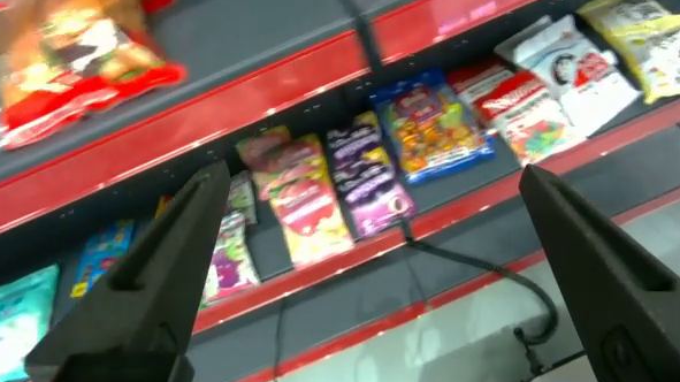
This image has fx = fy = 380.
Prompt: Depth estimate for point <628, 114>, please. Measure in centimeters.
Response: It's roughly 66.1 cm from the lens.

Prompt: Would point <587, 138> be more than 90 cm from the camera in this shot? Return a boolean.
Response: false

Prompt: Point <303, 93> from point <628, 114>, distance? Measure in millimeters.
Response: My estimate is 642 mm.

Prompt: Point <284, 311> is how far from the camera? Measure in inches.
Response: I'd estimate 40.4 in.

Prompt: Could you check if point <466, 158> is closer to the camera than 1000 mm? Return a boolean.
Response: true

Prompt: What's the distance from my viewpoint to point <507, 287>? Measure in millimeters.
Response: Maybe 1012 mm.

